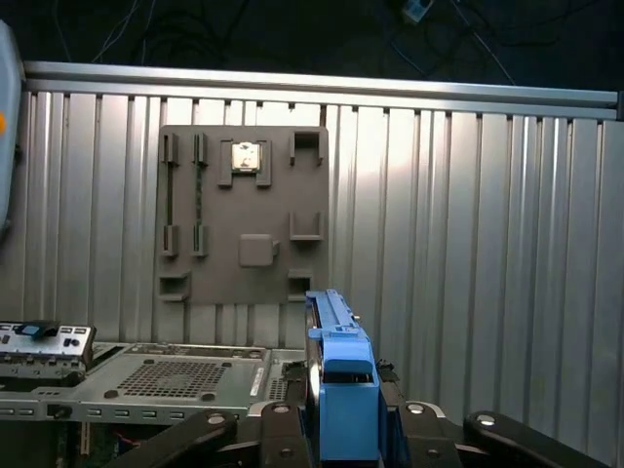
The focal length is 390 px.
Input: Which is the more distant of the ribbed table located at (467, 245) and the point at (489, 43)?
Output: the point at (489, 43)
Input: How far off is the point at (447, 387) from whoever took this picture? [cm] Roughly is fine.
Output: I'd say 49 centimetres.
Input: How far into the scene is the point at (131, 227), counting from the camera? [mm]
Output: Depth: 475 millimetres.
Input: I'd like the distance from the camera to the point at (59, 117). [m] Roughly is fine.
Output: Estimated at 0.47 metres.
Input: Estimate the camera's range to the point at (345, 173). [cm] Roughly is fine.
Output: Its depth is about 48 centimetres.
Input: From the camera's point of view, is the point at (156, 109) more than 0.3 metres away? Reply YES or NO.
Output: YES
